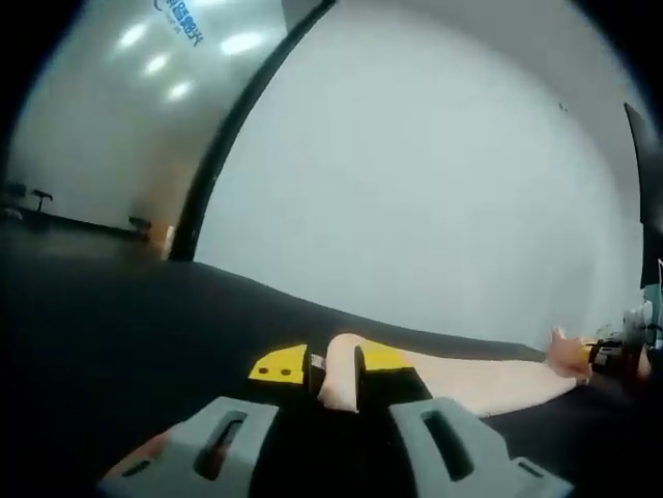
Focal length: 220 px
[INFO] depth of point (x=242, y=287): 0.453 m
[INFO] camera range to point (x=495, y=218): 0.604 m
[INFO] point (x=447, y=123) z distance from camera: 0.613 m
